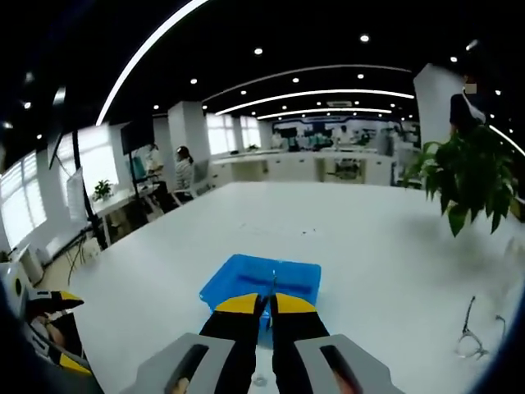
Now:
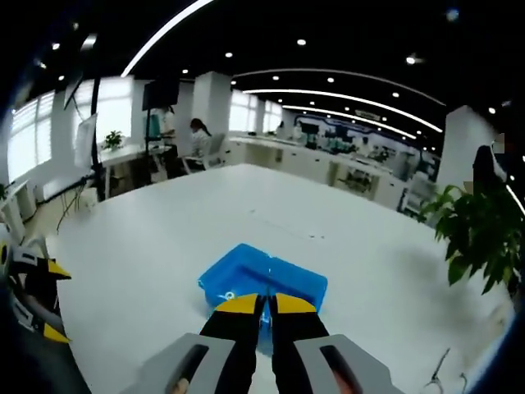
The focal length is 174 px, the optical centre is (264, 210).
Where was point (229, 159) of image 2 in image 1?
[217, 183]
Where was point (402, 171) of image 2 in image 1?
[386, 147]
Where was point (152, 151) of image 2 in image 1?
[142, 193]
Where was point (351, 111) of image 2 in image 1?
[323, 104]
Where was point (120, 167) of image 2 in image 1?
[116, 215]
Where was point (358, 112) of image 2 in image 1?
[331, 104]
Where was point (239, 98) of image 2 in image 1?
[214, 121]
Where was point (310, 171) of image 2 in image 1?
[297, 173]
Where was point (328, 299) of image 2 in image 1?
[329, 286]
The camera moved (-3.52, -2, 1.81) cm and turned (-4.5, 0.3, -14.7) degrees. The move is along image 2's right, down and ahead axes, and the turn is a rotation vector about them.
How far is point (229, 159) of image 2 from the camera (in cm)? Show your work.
Same point in image 1: (217, 183)
Lens distortion: small
Corrected for the turn = (217, 183) rotated by (4.5, -0.3, 14.7) degrees = (225, 157)
Shift in x = 225 - 229 = -4 px, too small to triangulate
Depth by eye ≈ 343.7 cm
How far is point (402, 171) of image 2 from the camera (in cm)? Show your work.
Same point in image 1: (386, 147)
Lens distortion: too large to triangulate
Depth by eye ≈ 224.8 cm
